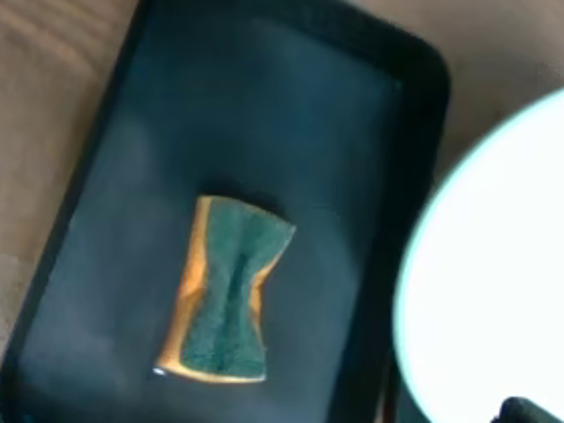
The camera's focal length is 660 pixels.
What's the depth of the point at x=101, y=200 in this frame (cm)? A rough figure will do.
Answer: 34 centimeters
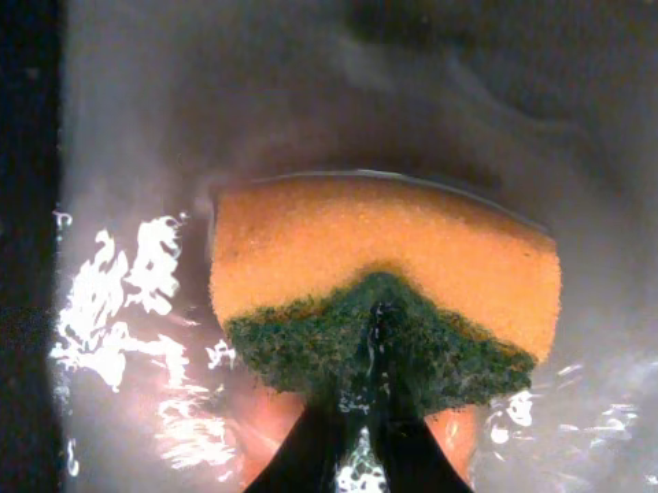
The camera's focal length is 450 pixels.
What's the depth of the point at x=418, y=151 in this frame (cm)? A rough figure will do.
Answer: 8 centimeters
